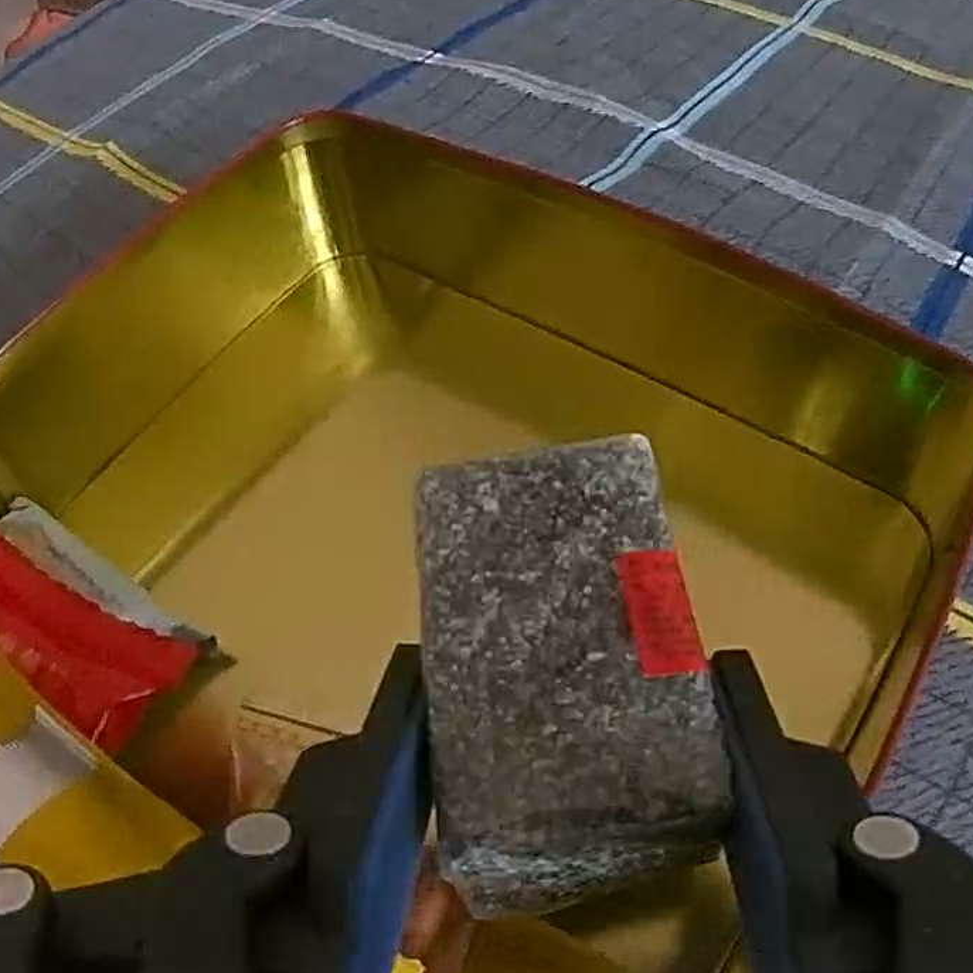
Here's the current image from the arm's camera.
Operator: Suppose the picture is reflected across a vertical line. Would the red packet @ [19, 636] then sit to the left or right of the speckled grey block @ [564, 664]?
(a) left
(b) right
Robot: (b)
Operator: If the speckled grey block @ [564, 664] were pushed toward the right edge of the photo, would it get horizontally farther from the red packet @ [19, 636]?
(a) no
(b) yes
Robot: (b)
